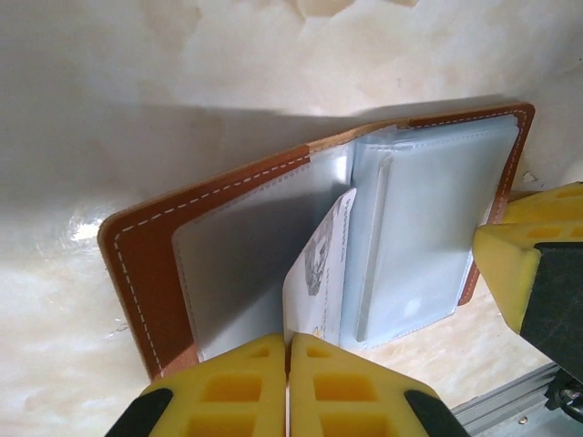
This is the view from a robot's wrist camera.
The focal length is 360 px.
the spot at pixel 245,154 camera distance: 11 centimeters
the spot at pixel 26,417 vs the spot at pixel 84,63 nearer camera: the spot at pixel 84,63
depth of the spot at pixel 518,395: 31 centimeters
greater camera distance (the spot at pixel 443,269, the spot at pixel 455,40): the spot at pixel 443,269
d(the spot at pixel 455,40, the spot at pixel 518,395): 33 centimeters
